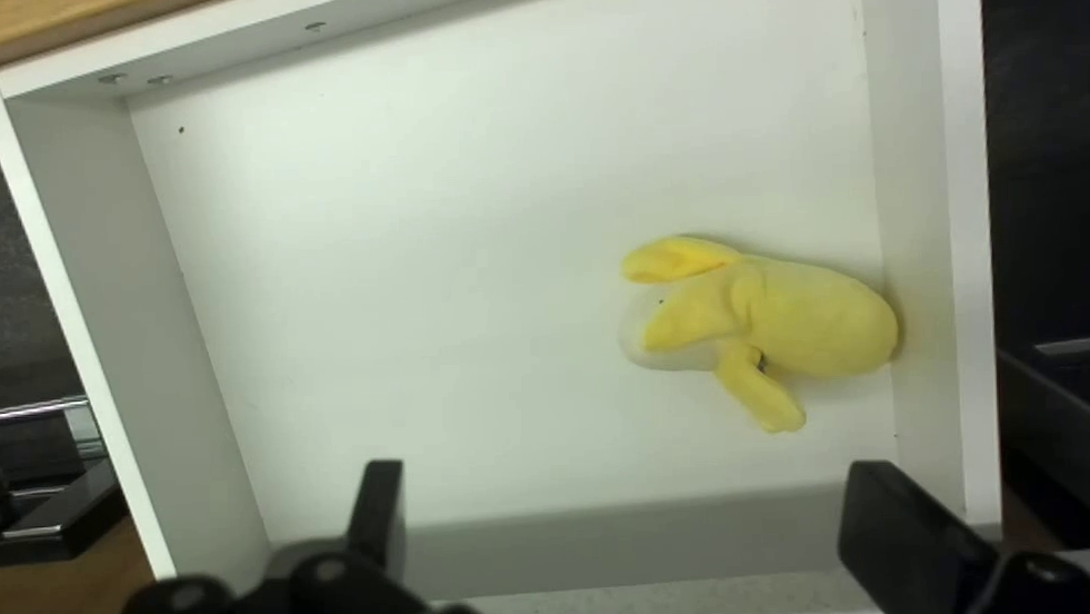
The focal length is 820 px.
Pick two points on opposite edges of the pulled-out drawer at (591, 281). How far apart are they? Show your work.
Actual span: about 39.5 cm
Endpoints: (55, 303), (989, 265)
Span in the image = sqrt((989 - 55)^2 + (303 - 265)^2) = 935 px
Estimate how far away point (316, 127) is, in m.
0.43
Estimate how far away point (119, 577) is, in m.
0.49
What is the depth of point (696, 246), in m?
0.40
